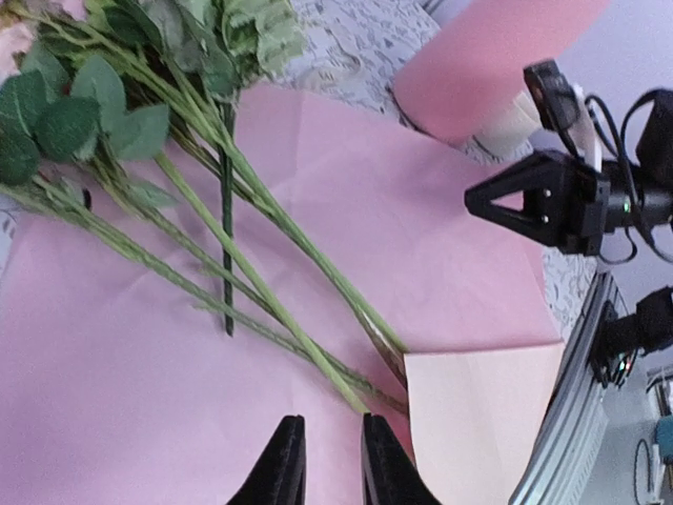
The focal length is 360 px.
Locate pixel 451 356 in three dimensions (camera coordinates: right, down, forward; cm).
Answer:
(9.8, 9.0, 27.7)

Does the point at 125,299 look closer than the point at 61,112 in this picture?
No

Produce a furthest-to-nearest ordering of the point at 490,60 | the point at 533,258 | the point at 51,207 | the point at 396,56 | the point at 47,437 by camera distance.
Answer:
the point at 396,56
the point at 533,258
the point at 490,60
the point at 51,207
the point at 47,437

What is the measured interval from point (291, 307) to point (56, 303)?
0.147 metres

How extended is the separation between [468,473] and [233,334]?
222 millimetres

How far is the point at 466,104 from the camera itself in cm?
35.3

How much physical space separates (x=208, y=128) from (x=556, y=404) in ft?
1.473

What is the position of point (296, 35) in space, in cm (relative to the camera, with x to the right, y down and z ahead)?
(-2.8, -16.1, 23.9)

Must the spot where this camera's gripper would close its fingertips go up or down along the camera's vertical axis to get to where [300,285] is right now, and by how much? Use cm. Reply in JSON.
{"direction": "up", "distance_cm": 2.6}

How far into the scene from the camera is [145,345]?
0.577ft

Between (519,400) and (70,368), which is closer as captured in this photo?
(70,368)

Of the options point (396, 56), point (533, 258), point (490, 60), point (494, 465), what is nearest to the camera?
point (494, 465)

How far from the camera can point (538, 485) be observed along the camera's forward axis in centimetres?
27.5

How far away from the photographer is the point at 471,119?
0.371 meters

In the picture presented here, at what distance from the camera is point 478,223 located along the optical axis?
385 millimetres

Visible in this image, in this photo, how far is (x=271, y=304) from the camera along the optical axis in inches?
7.98

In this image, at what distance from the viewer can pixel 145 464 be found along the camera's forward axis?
14.8 centimetres

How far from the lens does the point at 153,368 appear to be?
173mm

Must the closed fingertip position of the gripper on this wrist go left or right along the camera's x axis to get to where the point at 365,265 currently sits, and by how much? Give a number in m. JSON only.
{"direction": "right", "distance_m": 0.025}

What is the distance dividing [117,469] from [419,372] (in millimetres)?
207

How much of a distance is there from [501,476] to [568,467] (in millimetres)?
151

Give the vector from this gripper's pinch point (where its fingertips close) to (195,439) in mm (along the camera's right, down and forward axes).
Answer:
(-76, 53, 74)

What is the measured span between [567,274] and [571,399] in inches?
7.92

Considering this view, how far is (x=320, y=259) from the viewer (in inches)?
9.14

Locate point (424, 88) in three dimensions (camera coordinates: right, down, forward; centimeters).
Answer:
(10.1, -17.6, 36.4)

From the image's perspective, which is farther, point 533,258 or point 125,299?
point 533,258

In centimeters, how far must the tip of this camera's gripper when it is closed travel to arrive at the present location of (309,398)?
12.5
